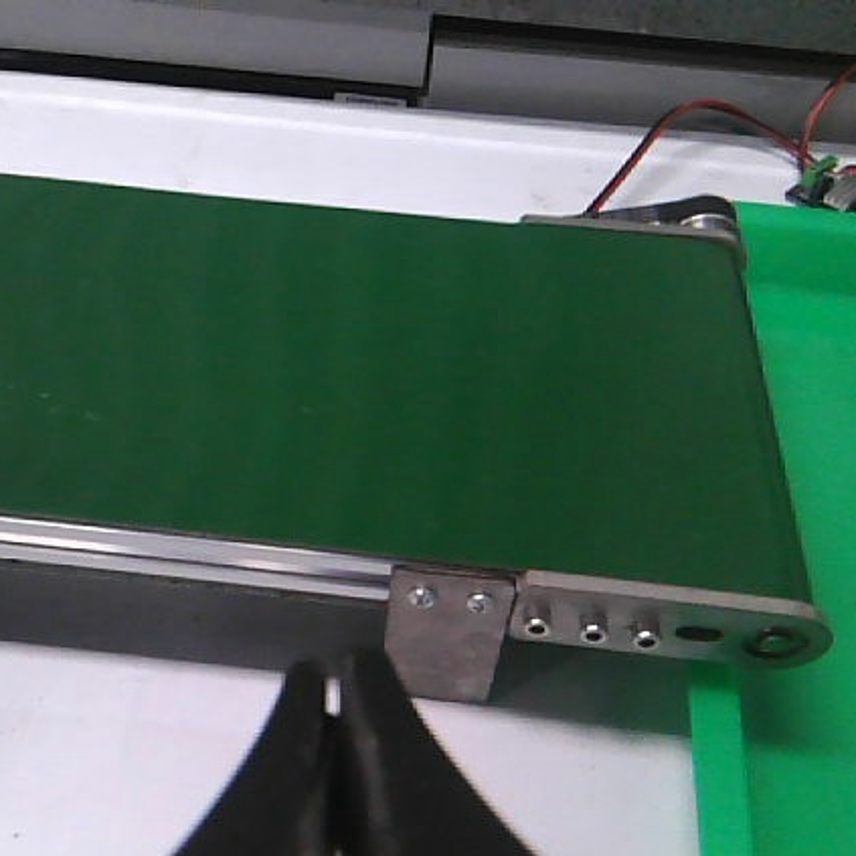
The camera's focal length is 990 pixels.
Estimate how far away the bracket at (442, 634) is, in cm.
28.3
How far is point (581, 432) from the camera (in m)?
0.30
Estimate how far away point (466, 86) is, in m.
0.53
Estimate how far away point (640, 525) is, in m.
0.27
